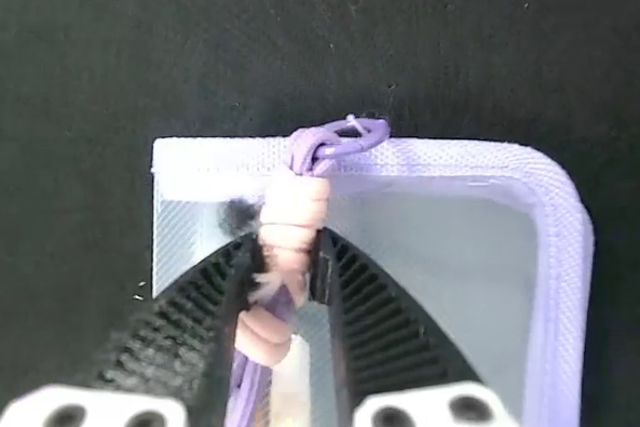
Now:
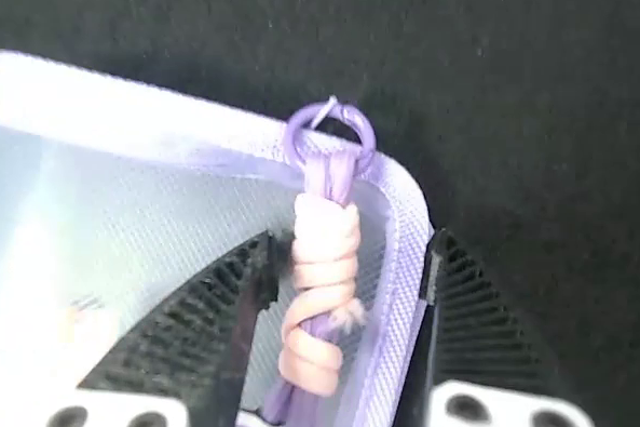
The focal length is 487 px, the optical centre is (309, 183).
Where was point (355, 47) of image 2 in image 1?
[410, 39]
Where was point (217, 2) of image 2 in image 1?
[283, 43]
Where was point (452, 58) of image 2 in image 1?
[503, 19]
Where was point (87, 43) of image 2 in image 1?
[193, 110]
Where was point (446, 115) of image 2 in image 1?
[512, 71]
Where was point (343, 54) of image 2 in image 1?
[402, 49]
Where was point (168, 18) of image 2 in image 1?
[249, 70]
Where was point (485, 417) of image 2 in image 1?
on the gripper
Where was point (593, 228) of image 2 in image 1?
out of view
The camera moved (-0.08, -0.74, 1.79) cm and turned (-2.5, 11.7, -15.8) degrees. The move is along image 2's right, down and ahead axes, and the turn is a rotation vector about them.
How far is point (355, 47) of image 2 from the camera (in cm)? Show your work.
Match in image 1: (410, 39)
Lens distortion: small
Without the rotation = (410, 39) rotated by (2.5, -11.7, 15.8) degrees = (348, 39)
Parallax in y = 39 − 47 = -8 px, too small to triangulate
Depth by eye ≈ 14.5 cm
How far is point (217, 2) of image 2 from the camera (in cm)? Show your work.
Match in image 1: (283, 43)
Lens distortion: small
Without the rotation = (283, 43) rotated by (2.5, -11.7, 15.8) degrees = (225, 0)
Parallax in x = 225 − 217 = 8 px, too small to triangulate
Depth by eye ≈ 14.9 cm
